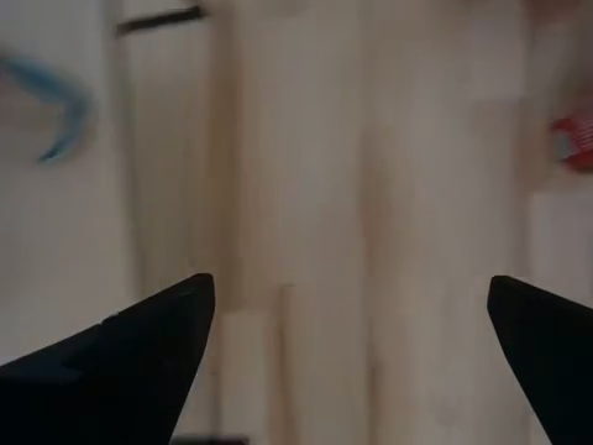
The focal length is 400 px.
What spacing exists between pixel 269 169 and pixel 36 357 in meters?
0.307

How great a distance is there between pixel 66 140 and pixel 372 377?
0.963ft

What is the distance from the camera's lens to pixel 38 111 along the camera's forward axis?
0.233m

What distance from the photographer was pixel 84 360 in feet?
0.204

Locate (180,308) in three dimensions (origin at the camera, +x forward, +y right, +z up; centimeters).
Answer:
(8.6, -2.4, -1.8)

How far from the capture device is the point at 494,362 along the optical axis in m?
0.328

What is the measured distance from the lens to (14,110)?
0.233 m

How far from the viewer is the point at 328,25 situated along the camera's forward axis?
349 mm

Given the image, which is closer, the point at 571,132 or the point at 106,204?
the point at 106,204

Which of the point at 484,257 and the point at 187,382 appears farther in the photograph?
the point at 484,257

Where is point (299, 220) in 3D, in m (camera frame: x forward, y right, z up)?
(0.359, 0.003, 0.002)

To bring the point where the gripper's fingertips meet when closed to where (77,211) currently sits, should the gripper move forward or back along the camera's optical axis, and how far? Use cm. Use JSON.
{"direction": "forward", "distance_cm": 12.7}

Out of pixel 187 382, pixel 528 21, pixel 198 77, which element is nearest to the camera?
pixel 187 382

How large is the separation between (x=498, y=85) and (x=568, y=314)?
301 mm

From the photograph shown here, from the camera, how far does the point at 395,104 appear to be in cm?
33.9

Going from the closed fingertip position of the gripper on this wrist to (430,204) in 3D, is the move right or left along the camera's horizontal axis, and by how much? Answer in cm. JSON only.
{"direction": "right", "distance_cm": 9.8}

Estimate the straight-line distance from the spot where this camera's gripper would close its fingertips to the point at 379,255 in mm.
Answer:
244

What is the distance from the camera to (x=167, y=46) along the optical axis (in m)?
0.380

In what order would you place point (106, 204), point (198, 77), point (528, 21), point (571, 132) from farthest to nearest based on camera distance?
point (198, 77), point (528, 21), point (571, 132), point (106, 204)

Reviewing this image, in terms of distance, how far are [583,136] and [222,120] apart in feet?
0.950

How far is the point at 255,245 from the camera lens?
367 millimetres

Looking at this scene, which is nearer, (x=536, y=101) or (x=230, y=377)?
(x=536, y=101)

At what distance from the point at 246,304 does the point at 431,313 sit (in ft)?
0.544

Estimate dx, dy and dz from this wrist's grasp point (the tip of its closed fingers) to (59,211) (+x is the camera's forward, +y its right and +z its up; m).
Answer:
(0.129, -0.152, 0.026)

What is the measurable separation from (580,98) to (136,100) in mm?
389

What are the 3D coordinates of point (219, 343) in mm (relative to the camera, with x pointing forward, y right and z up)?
(377, -72, -113)

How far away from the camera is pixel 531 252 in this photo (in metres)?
0.320
